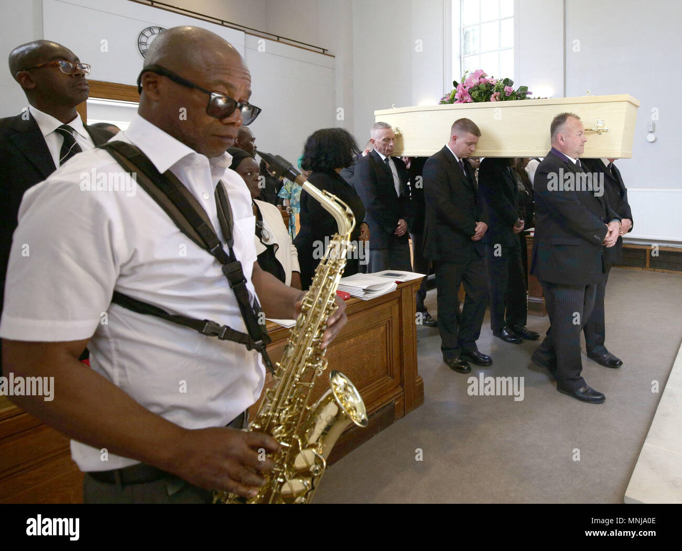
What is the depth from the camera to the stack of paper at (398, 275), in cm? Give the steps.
Edge pixels: (366, 274), (422, 278)
Actual size across the line of sight ≈ 34.6 cm
Apparent size = √((422 - 366)² + (278 - 274)²) = 56 px
Focal length ≈ 530 px
Depth = focal length × actual size / apparent size = 530 × 34.6 / 56 = 327.5 cm
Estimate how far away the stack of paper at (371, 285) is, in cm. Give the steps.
Edge pixels: (338, 285), (396, 289)
Actual size across the line of sight ≈ 31.3 cm
Apparent size = √((396 - 338)² + (289 - 285)²) = 58 px
Depth = focal length × actual size / apparent size = 530 × 31.3 / 58 = 286.0 cm
